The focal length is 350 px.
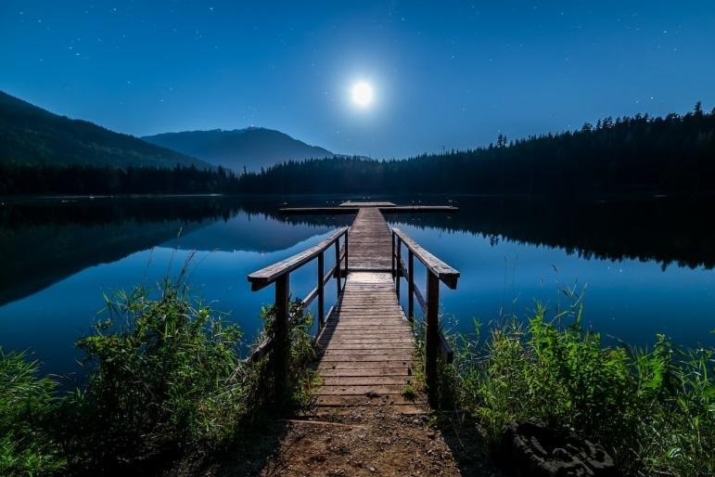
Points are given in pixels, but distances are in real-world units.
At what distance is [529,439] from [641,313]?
10.8 metres

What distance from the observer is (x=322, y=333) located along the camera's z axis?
5.72 metres

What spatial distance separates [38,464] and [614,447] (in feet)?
14.7

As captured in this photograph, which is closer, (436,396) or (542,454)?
(542,454)

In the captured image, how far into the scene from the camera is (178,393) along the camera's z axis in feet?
9.96

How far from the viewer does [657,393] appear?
292 centimetres

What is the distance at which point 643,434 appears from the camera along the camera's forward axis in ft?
9.64

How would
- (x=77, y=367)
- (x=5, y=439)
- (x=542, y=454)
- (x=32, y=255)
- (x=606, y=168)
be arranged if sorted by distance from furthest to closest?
(x=606, y=168)
(x=32, y=255)
(x=77, y=367)
(x=5, y=439)
(x=542, y=454)

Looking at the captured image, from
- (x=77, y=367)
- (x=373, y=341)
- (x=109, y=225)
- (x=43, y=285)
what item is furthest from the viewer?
(x=109, y=225)

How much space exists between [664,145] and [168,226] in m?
94.0

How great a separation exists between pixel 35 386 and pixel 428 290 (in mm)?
4261

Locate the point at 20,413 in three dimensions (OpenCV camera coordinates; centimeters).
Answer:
(-299, 155, 310)

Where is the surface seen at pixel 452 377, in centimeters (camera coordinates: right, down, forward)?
(100, 146, 366)

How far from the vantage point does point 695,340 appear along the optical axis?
8.45 metres

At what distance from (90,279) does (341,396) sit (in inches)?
683

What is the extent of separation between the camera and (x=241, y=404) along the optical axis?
3.25 m

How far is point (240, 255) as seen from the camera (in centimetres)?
2466

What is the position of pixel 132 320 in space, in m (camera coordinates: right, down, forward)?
(-2.16, 0.78, 3.33)

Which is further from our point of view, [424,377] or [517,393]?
[424,377]

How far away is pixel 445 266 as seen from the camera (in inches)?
146

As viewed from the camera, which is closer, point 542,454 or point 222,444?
point 542,454

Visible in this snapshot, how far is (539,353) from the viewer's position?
315cm

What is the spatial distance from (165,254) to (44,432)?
23196mm
